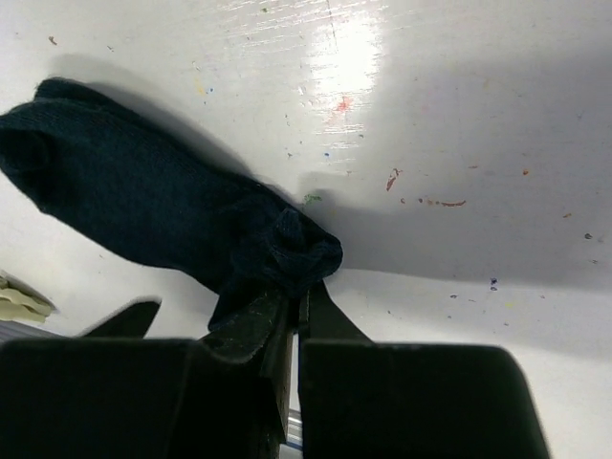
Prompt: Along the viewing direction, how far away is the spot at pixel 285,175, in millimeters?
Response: 129 millimeters.

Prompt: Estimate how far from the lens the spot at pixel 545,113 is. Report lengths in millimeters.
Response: 86 millimeters.

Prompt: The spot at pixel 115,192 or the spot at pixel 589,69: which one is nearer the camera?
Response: The spot at pixel 589,69.

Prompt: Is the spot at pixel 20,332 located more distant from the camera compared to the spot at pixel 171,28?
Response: Yes.

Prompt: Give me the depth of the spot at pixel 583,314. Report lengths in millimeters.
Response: 122 millimeters.

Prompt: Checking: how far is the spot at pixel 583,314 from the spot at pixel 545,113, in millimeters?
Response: 74 millimeters.

